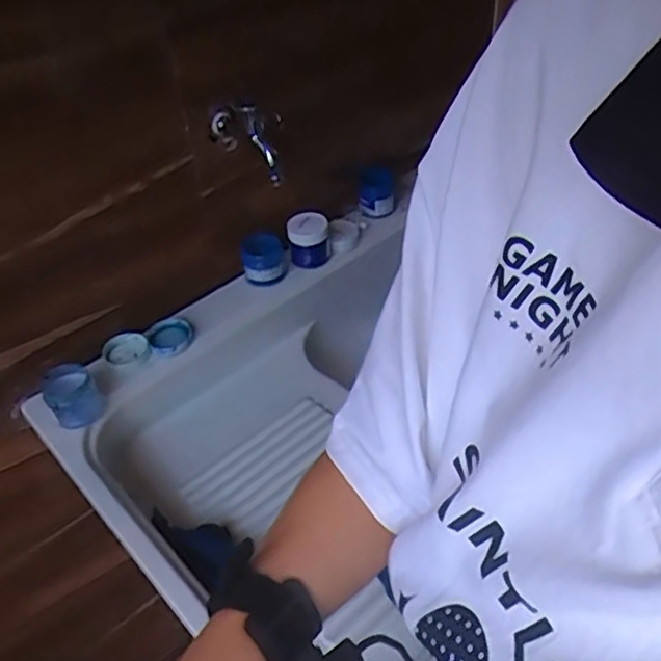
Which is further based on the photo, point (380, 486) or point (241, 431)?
point (241, 431)

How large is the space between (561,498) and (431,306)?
0.112m

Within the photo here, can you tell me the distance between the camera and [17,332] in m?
0.793

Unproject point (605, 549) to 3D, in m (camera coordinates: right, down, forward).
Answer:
(0.087, 0.069, 0.212)

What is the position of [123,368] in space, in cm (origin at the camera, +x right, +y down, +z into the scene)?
(-26.6, 4.9, 86.3)

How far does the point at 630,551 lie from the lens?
0.204 metres

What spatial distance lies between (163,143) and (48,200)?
9.06 inches

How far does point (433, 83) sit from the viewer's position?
1.267 metres

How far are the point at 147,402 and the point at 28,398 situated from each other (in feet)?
0.466

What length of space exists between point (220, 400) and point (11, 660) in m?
0.534

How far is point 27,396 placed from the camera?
0.835 metres

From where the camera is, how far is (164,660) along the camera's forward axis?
4.458 ft

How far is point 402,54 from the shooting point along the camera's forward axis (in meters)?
1.179

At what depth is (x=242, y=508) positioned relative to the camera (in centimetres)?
76.4

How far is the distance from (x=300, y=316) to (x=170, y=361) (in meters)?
0.215

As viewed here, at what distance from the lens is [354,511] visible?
0.369 meters

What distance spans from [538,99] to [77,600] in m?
1.104

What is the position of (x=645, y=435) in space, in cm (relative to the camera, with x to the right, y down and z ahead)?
(9.7, 3.2, 20.7)

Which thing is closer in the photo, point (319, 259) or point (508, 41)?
point (508, 41)

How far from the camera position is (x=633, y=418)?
0.682 feet

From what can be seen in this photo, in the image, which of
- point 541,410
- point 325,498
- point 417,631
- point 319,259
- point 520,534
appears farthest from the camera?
point 319,259

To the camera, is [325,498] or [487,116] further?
[325,498]

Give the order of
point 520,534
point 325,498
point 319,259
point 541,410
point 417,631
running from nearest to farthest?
1. point 541,410
2. point 520,534
3. point 417,631
4. point 325,498
5. point 319,259
